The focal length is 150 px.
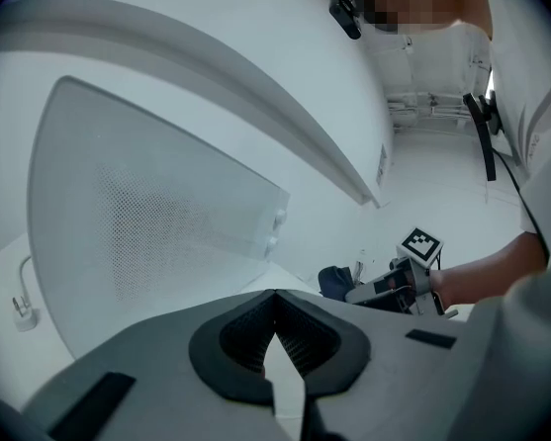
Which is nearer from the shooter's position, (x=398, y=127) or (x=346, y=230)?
(x=346, y=230)

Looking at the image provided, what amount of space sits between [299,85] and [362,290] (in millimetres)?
858

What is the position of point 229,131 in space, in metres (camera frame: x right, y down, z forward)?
(-0.207, -0.408, 0.601)

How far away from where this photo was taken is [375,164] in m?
1.581

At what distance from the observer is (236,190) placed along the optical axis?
0.204m

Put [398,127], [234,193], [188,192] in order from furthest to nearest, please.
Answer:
[398,127] → [234,193] → [188,192]

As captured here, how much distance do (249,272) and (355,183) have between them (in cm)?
167.4

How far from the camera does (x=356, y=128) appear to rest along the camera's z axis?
1.062 m

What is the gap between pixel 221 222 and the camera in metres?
0.195

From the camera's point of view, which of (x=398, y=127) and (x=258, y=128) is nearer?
(x=258, y=128)

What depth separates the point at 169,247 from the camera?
130mm

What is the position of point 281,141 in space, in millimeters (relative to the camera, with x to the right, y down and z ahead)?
(35, -458, 806)

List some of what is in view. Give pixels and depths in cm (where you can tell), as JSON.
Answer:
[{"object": "cloth", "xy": [334, 282], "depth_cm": 24.8}, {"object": "cord", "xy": [21, 313]}]

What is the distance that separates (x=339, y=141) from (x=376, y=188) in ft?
4.237

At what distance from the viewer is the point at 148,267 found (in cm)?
11.2

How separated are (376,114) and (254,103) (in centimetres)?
164.8

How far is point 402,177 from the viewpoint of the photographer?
210.5 centimetres

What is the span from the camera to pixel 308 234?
1.225 m
